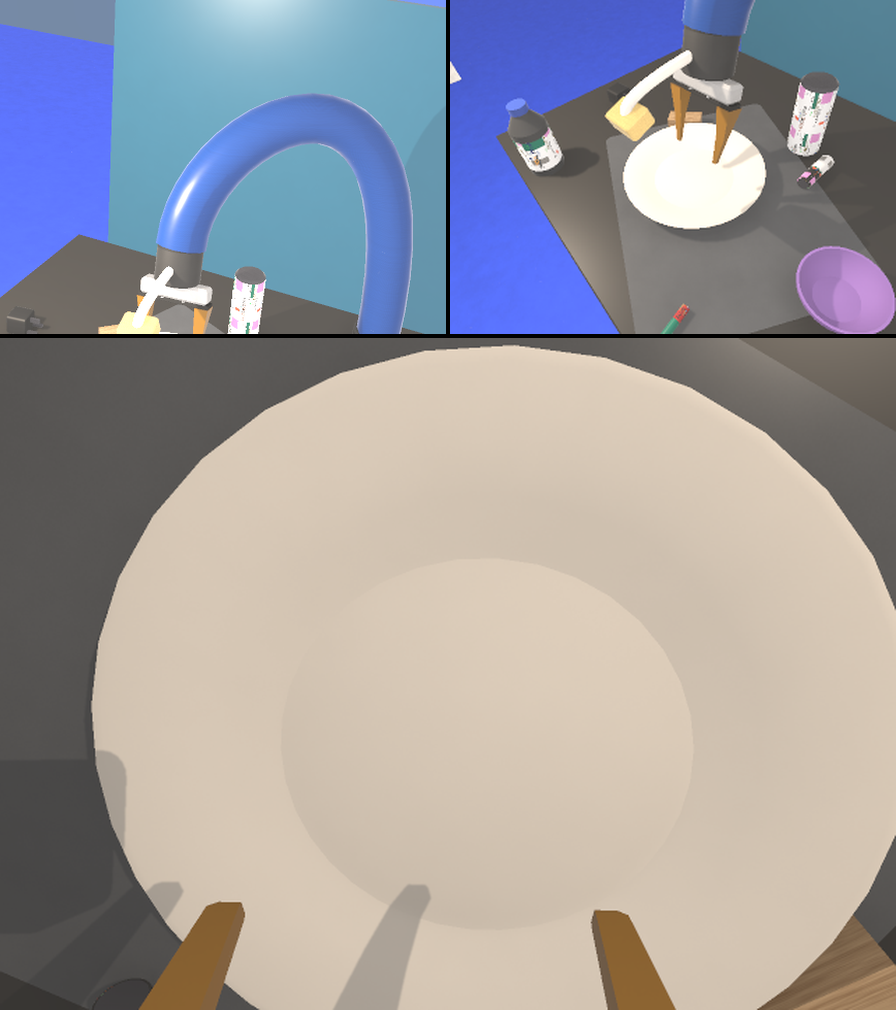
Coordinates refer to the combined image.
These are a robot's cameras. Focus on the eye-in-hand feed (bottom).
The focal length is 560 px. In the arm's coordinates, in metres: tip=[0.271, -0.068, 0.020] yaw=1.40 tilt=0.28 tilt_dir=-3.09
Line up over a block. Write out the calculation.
Block: pixel (843, 977)
Where the gripper would land: (444, 761)
Offset right in the image ~ 0.127 m
Offset up in the image ~ -0.060 m
Image right, in the arm's axes = (cos(yaw), sin(yaw)) = (cos(1.40), sin(1.40)) = (0.170, 0.985)
Image up, in the arm's axes = (-sin(yaw), cos(yaw)) = (-0.985, 0.170)
Move = offset right * image right + offset up * image up = 0.127 * (0.170, 0.985) + (-0.060) * (-0.985, 0.170) = (0.081, 0.115) m
Goal = tip + move = (0.271, -0.068) + (0.081, 0.115) = (0.352, 0.047) m
Length of the move = sqrt(0.081**2 + 0.115**2) = 0.141 m
Lined up before moving (within 0.02 m)? 0.141 >= 0.02, so no
